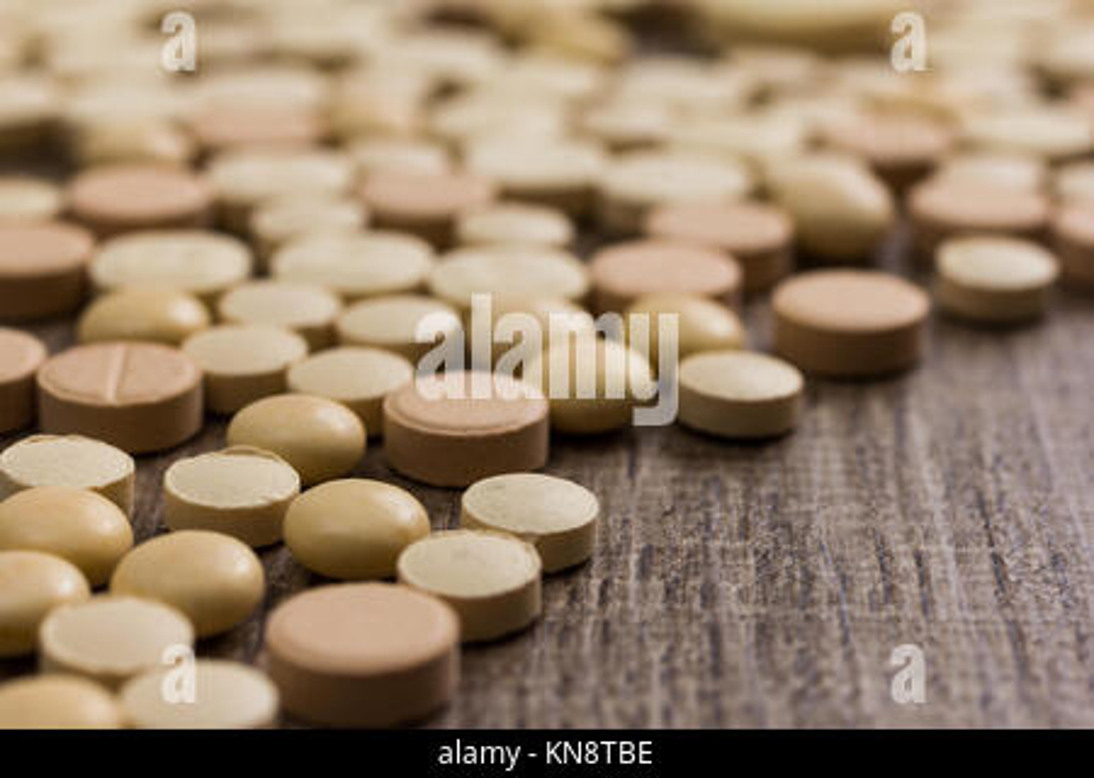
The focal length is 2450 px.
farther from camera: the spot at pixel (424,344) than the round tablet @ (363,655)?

yes

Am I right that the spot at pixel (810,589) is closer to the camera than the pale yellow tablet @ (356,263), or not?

yes

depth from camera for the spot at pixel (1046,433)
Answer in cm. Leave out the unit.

14.9

